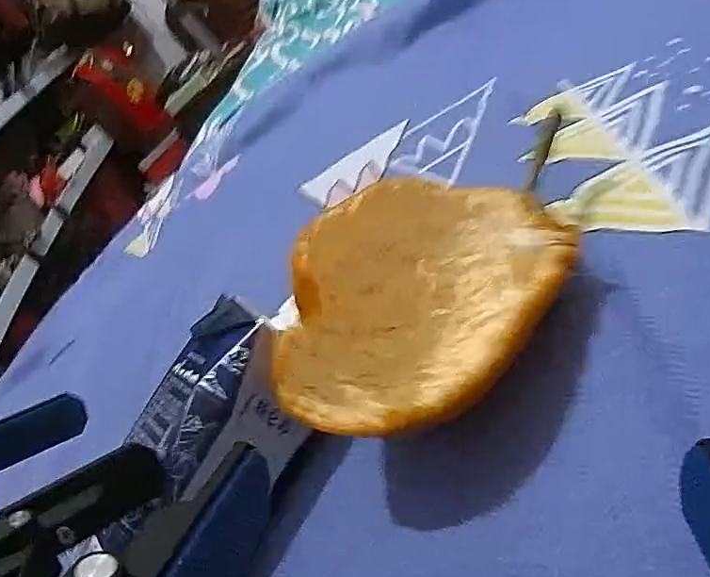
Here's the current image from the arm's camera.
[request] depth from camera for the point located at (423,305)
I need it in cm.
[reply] 16.4 centimetres
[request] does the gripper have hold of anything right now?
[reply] It doesn't look like it's gripping anything, though its left side is right up by the dark packet, so contact there is hard to rule out.
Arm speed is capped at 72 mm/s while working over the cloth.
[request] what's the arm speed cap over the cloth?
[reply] The cap is 72 mm/s.
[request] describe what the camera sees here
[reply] A shallow orange-brown piece with a thin dark stem sits over a dark printed packet on a bluish-purple patterned cloth, with cluttered shelves in the background and gripper parts along the bottom.
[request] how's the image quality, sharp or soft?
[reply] It's a bit soft and blurry, especially toward the background.
